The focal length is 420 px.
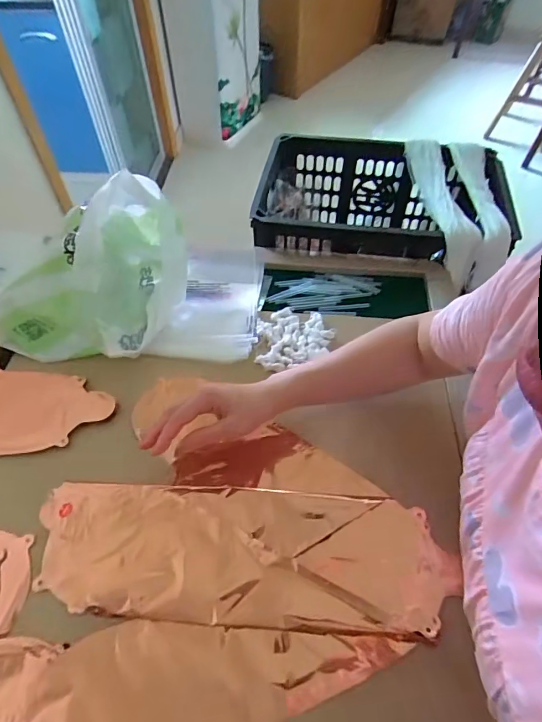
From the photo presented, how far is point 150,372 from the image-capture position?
0.564m

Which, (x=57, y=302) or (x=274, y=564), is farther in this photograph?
(x=57, y=302)

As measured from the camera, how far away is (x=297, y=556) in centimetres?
42.2

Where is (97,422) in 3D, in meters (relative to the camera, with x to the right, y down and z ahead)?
(-0.212, 0.075, 0.510)

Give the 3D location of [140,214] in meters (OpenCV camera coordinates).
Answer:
(-0.192, -0.215, 0.613)

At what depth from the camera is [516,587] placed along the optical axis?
279 mm

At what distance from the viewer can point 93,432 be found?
1.692ft

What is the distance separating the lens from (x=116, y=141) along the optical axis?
1.984m

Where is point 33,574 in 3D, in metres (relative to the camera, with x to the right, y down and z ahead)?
(-0.235, 0.211, 0.412)

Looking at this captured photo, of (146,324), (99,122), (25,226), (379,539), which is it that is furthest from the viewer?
(99,122)

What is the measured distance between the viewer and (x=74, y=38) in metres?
1.584

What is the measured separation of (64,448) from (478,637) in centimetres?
45.4

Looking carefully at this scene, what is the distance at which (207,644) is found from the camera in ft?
1.247

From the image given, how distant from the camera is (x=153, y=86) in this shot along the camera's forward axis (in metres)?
1.985

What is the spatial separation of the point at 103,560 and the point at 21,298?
345 millimetres

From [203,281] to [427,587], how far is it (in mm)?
507

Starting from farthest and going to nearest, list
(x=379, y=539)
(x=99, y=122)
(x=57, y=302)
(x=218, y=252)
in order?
(x=99, y=122) → (x=218, y=252) → (x=57, y=302) → (x=379, y=539)

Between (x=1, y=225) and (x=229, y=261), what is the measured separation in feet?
3.708

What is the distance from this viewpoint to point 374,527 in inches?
17.40

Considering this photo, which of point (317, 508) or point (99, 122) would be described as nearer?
point (317, 508)

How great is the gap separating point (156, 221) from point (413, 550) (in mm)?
556

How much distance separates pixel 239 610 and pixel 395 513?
0.617ft

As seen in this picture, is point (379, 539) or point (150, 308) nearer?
point (379, 539)
